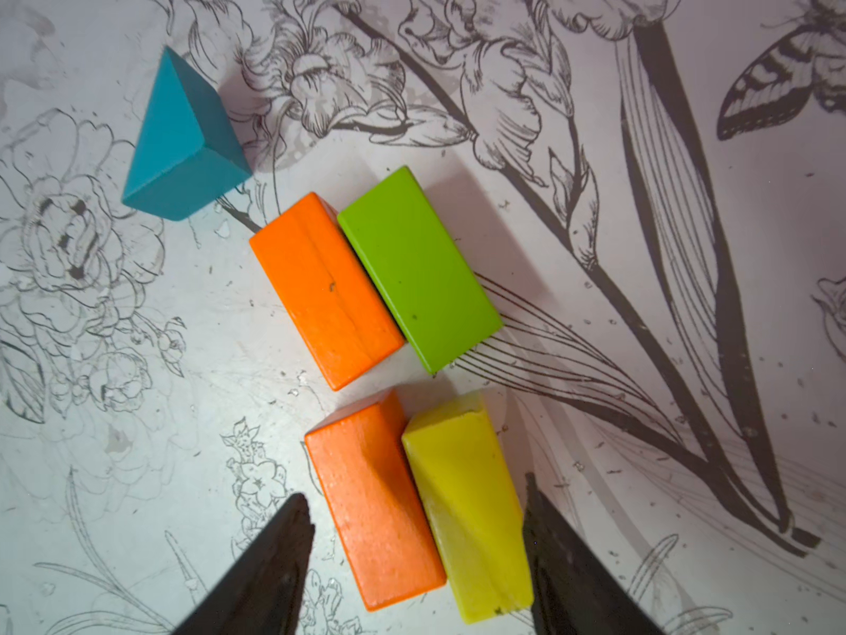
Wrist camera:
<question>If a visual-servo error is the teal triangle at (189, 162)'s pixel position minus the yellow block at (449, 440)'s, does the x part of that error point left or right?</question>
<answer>Left</answer>
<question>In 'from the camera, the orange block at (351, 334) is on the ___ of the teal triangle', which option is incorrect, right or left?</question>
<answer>Left</answer>
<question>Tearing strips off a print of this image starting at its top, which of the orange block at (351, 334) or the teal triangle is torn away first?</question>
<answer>The teal triangle</answer>
